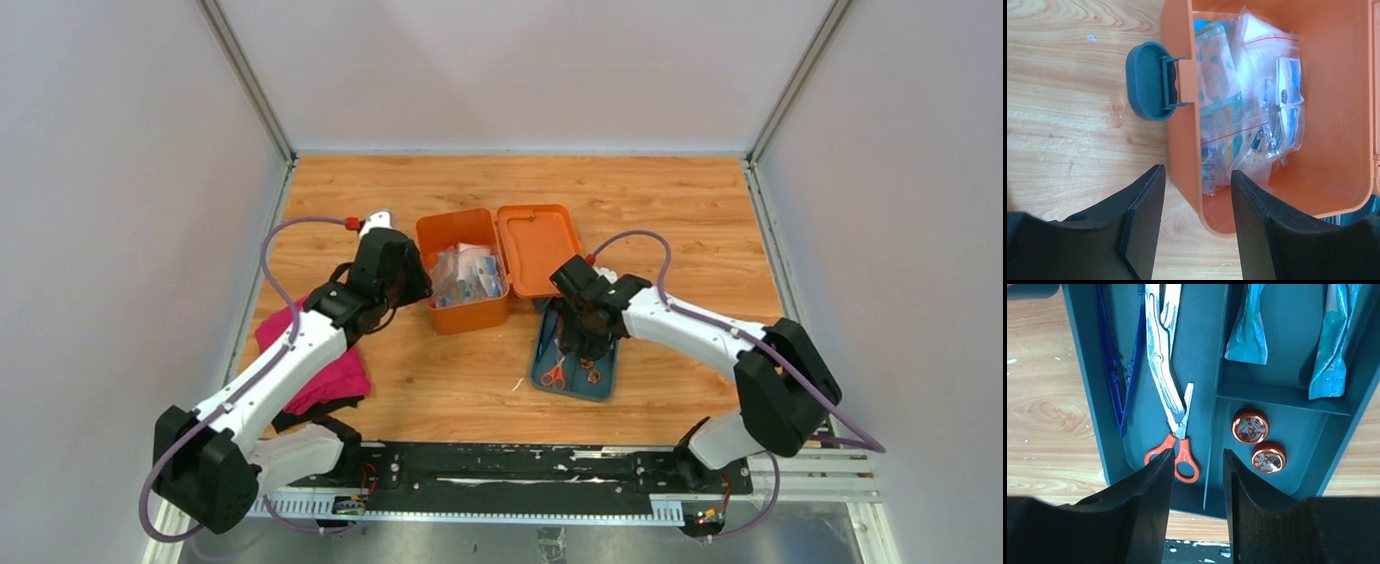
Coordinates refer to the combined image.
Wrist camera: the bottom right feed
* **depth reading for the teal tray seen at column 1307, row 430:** 0.172 metres
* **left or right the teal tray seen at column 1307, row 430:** right
